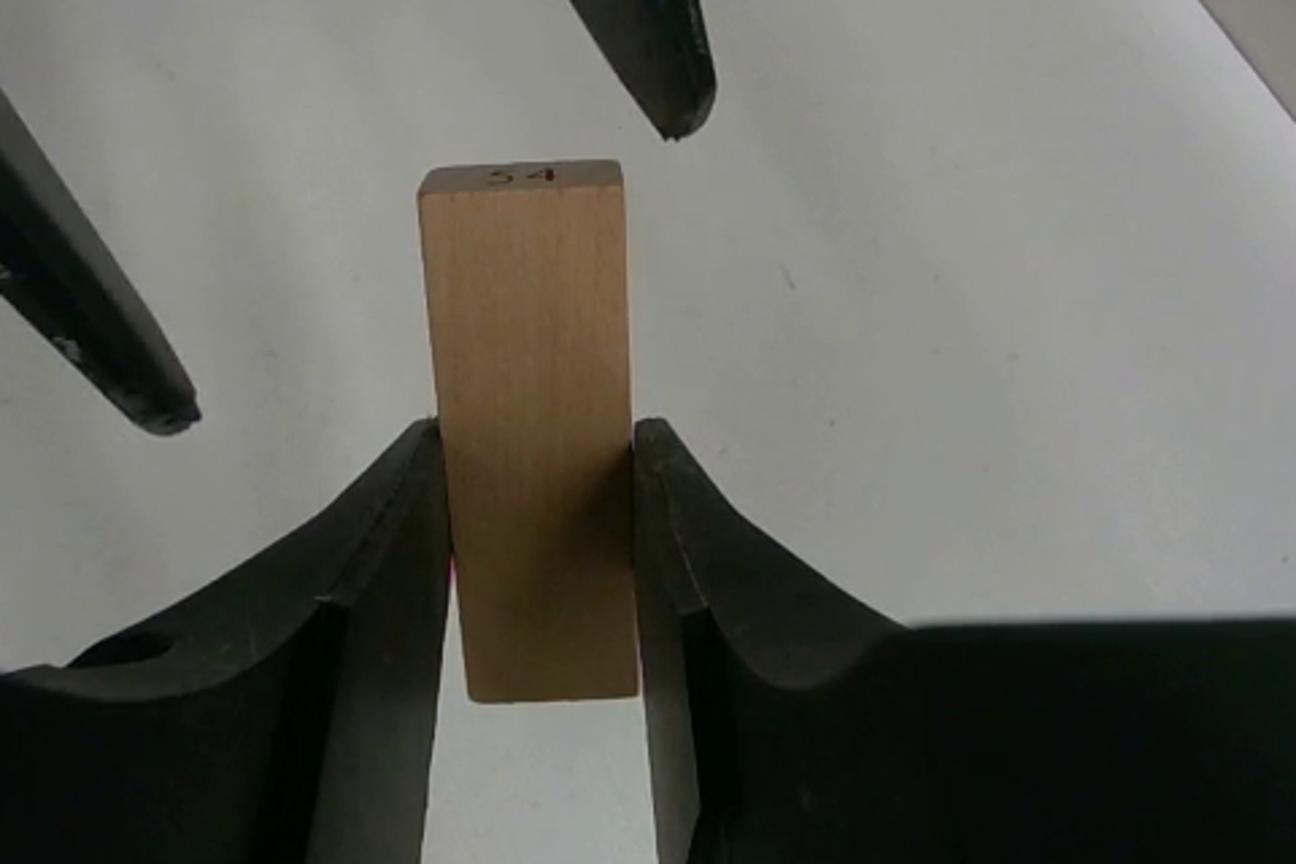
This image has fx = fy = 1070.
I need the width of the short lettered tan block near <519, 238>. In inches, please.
0.9 in
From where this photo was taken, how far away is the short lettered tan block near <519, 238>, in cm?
12.9 cm
